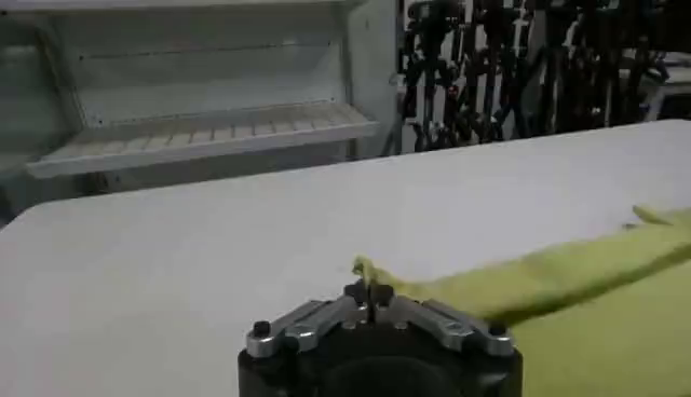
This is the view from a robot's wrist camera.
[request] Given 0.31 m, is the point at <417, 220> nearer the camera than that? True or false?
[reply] False.
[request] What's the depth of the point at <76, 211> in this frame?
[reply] Approx. 0.465 m.
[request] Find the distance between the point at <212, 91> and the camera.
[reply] Approx. 1.229 m.
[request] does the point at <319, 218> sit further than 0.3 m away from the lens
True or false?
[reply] True.
